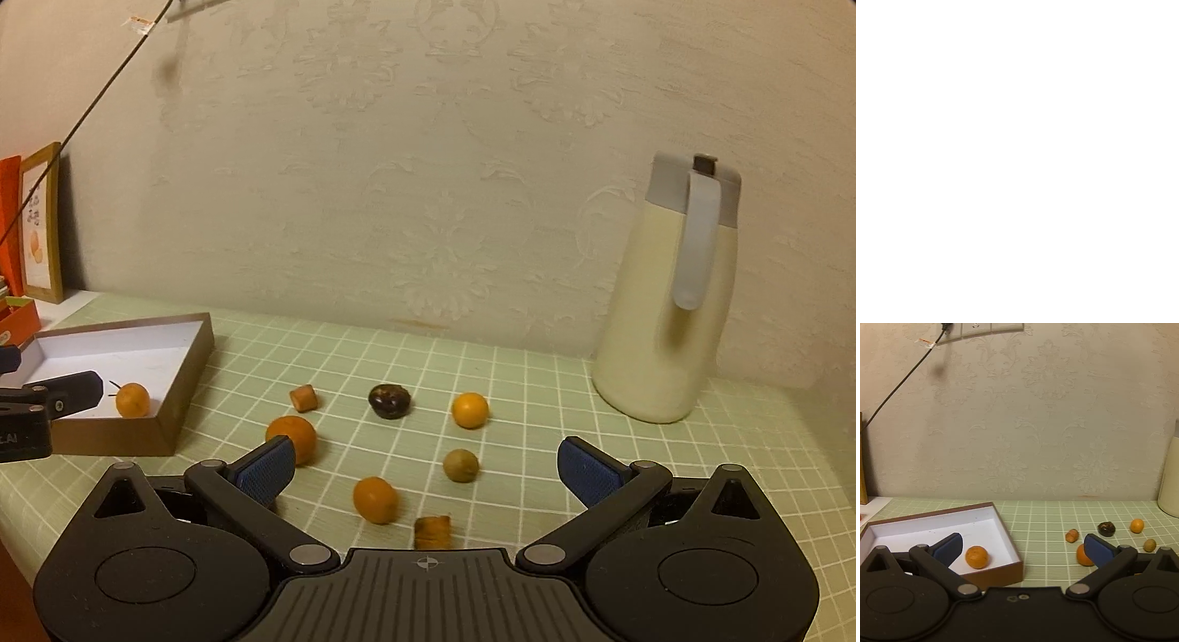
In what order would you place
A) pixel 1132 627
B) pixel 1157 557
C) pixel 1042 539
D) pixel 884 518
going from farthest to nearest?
pixel 884 518
pixel 1042 539
pixel 1157 557
pixel 1132 627

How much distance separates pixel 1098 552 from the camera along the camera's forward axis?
4.34 inches

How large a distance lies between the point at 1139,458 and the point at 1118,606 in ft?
1.822

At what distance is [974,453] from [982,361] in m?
0.270

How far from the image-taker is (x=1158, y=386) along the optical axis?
395 mm

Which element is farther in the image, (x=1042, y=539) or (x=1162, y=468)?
(x=1162, y=468)

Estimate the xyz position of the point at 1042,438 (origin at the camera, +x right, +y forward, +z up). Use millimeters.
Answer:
(61, 499, 118)

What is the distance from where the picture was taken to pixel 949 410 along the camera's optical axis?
0.494m

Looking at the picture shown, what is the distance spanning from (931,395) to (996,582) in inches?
20.44

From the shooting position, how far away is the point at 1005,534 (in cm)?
33.4

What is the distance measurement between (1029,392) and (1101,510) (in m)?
0.365

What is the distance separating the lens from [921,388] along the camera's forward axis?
474 mm

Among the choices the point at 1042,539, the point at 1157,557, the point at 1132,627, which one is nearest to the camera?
the point at 1132,627

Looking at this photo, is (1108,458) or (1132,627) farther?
(1108,458)

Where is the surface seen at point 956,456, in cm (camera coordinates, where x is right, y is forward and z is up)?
(-18.8, 54.1, 7.9)

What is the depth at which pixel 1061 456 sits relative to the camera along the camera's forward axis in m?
0.511

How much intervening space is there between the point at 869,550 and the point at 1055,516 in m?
0.463

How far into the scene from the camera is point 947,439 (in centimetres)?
52.5

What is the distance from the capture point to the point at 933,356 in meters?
0.435

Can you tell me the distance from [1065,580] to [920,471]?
1.769 ft

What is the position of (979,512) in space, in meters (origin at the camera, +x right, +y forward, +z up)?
(-0.094, 0.437, -0.069)

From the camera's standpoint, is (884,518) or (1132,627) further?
(884,518)

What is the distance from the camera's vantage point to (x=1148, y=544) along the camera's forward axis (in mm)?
293
